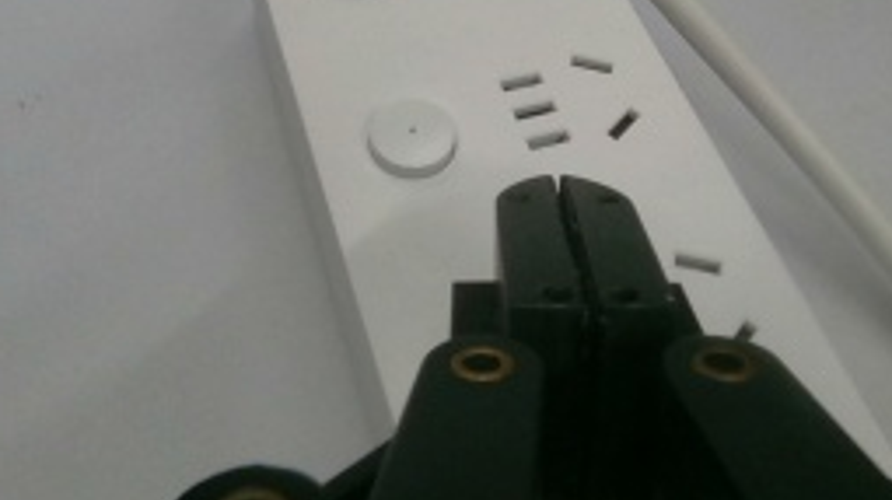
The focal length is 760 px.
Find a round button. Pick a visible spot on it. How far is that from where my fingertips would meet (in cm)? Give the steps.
Where the fingertips would meet: pixel (544, 250), depth ≈ 11.4 cm
Round button: pixel (411, 127), depth ≈ 12.6 cm
Ahead = object depth − fingertip depth = 12.6 − 11.4 = 1.2 cm
Right of the fingertips ≈ -2.1 cm
Down from the fingertips ≈ -1.9 cm
Total distance = √(ahead² + right² + down²) = √(1.2² + (-2.1)² + (-1.9)²) = 3.1 cm
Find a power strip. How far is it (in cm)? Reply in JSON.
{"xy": [477, 78], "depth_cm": 13.5}
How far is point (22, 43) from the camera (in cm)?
16.4
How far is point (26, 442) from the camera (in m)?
0.125
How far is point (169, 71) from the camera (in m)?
0.164
